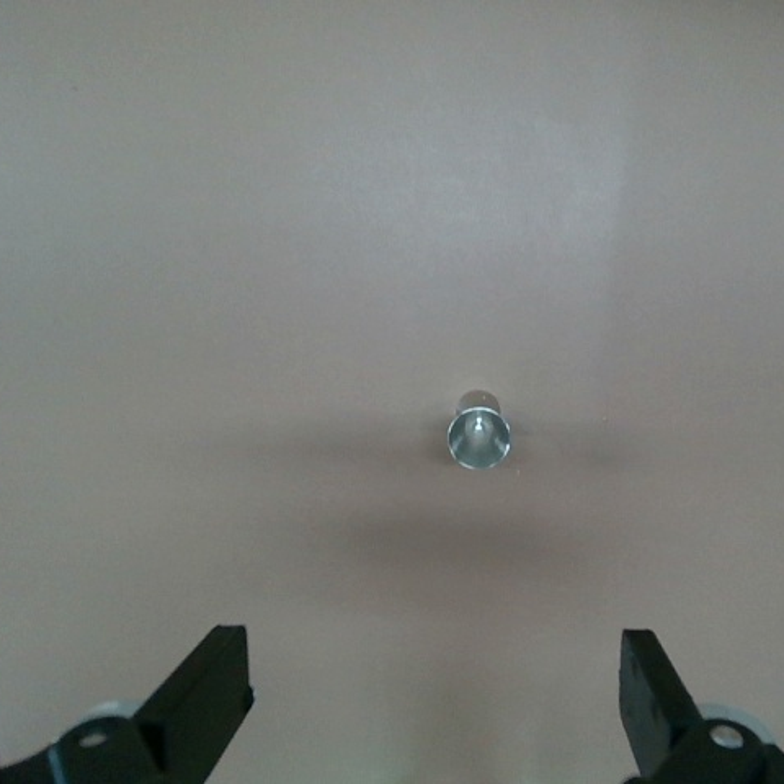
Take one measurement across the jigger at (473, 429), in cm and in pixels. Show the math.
Real size ≈ 4.7 cm
Edge pixels: (448, 429), (508, 429)
Size in the image = 508 - 448 = 60 px
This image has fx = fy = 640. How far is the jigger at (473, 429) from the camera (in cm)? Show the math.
Depth = focal length · real size / size in the image = 640 · 4.7 / 60 = 50.1 cm
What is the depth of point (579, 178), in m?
0.559
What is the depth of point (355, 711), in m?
0.647
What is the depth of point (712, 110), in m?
0.552
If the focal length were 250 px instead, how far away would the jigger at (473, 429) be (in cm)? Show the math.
Depth = focal length · real size / size in the image = 250 · 4.7 / 60 = 19.6 cm
